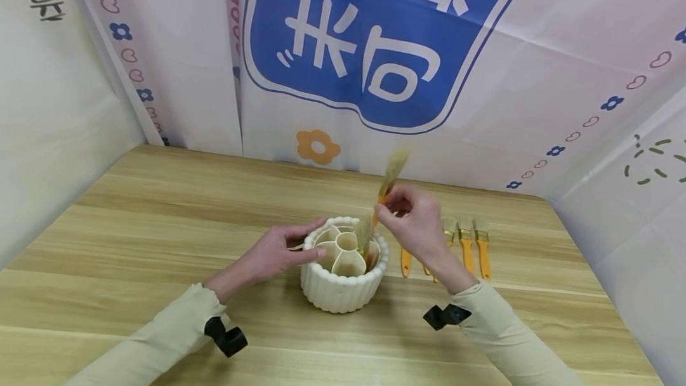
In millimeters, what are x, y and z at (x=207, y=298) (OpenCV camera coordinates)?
(-147, 127, 343)

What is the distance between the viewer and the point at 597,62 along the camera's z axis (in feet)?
1.54

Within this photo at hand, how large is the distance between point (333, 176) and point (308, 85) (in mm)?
232

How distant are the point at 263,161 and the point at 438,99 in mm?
419

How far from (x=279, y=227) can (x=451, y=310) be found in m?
0.25

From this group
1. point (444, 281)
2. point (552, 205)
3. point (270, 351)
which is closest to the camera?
point (444, 281)

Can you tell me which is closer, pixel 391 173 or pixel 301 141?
pixel 391 173

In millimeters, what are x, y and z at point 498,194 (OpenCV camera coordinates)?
(389, 4, 739)

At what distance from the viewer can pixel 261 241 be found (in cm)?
40.4

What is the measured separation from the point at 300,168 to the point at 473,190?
0.43 metres

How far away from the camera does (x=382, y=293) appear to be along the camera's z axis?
511 millimetres

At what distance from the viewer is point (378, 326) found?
46.8 cm

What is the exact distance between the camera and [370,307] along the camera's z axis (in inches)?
19.24

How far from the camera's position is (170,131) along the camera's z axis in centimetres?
73.3

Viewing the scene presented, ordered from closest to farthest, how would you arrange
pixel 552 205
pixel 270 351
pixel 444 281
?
pixel 444 281
pixel 270 351
pixel 552 205

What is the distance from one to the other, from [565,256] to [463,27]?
1.767 feet

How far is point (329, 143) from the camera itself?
2.231 ft

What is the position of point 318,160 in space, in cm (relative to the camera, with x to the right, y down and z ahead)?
(-5.7, -8.6, 71.9)

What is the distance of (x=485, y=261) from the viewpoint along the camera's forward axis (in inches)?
22.89

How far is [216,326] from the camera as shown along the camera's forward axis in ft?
1.15

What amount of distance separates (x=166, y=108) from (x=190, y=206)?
0.26 m

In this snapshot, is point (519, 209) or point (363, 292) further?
point (519, 209)
